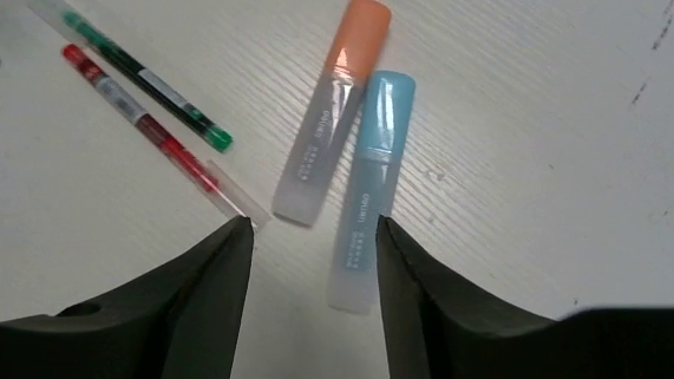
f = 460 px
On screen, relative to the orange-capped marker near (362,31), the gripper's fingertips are lower.
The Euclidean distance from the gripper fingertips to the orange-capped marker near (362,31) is 12.3 cm.
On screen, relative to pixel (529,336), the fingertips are higher.
